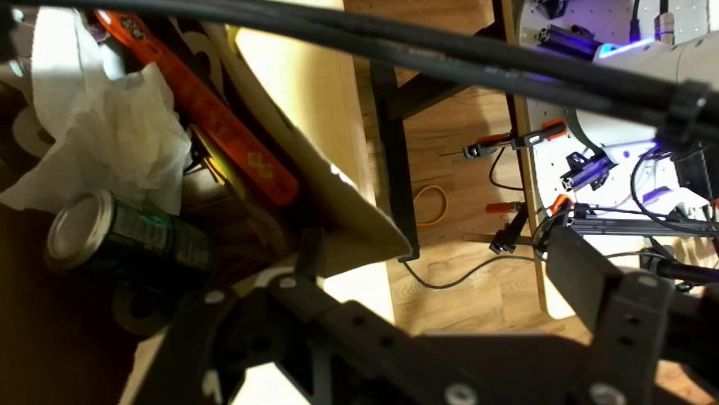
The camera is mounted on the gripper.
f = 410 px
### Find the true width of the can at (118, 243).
about 5.5 cm

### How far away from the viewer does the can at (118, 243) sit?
about 26.4 cm

